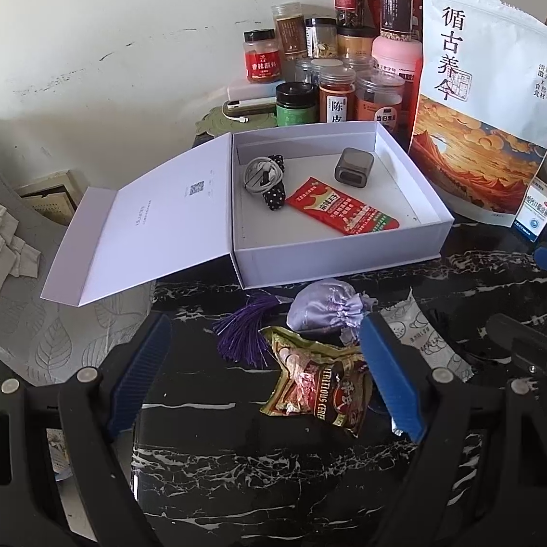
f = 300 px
[request] From where this photo was taken, how far away is the black dotted strap located at column 275, row 196? [cm]
[reply] about 36.2 cm
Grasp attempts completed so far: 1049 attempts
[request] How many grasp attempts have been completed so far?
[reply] So far, 1049 grasp attempts have been completed.
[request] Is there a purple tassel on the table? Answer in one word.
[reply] Yes
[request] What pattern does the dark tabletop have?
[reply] It has white, marble-like veins running across a black surface.
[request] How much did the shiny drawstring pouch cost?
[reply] Can't tell from the photo.
[request] How wide is the small grey rounded case located at column 352, row 167, so I know how far to open the claw? [cm]
[reply] about 4.6 cm
